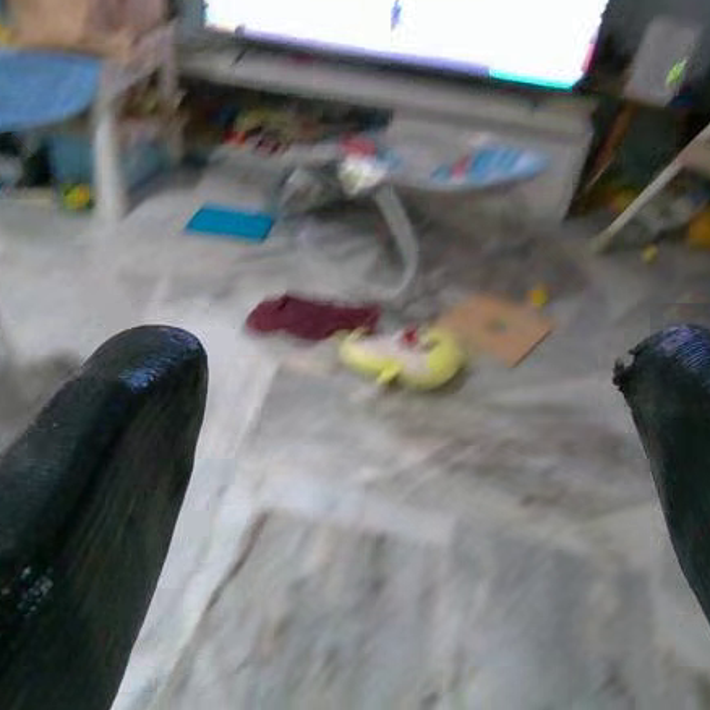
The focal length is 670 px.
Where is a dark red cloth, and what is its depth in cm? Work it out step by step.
Position in the image: (284, 313)
Endpoints: (253, 311), (377, 326)
Size in pixels = sqrt((377 - 253)^2 + (326 - 311)^2) = 125 px
True size ≈ 26.6 cm
Distance = focal length * true size / size in pixels = 670 * 26.6 / 125 = 142.6 cm
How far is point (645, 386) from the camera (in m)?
0.099
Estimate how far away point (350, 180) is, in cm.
140.7
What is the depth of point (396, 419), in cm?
120.3
